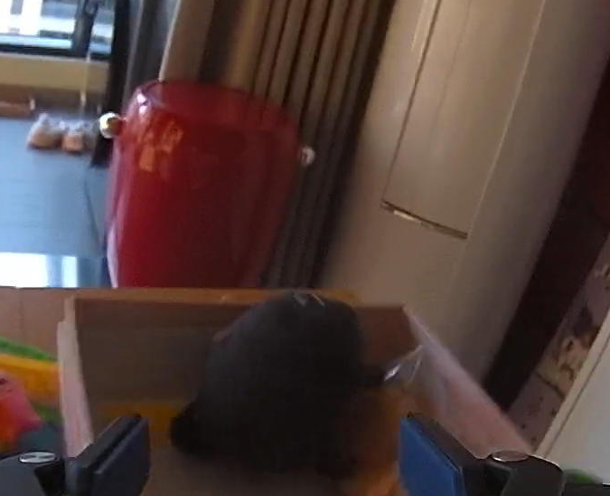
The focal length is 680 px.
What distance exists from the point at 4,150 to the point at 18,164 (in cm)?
12.5

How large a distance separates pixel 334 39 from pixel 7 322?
77.4 centimetres

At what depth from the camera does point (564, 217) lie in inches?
42.19

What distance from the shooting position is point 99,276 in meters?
1.507

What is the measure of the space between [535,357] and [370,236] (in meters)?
0.413

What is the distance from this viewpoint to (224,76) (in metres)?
1.015

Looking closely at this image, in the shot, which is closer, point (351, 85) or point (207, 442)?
point (207, 442)

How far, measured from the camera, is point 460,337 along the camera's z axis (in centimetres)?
101.6

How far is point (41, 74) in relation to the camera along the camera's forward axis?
243.1cm

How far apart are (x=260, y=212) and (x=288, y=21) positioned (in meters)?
0.303

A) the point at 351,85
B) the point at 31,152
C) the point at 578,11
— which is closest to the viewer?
the point at 578,11

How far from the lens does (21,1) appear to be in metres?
2.408

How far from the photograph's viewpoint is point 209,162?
848 mm

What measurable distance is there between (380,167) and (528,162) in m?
0.213

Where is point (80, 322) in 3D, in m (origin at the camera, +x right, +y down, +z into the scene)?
(-0.101, 0.034, 0.293)

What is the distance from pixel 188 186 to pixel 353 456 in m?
0.612

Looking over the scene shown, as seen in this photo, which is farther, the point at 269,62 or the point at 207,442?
the point at 269,62

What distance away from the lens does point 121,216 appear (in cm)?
89.2

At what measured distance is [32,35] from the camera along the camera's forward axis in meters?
2.489

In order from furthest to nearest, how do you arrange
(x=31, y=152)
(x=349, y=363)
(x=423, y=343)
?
(x=31, y=152), (x=423, y=343), (x=349, y=363)

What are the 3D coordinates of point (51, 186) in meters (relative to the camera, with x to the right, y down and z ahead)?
(-0.735, -0.183, 1.874)

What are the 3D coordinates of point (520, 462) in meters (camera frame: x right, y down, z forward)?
(0.034, 0.033, 0.099)

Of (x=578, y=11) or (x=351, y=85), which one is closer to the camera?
(x=578, y=11)
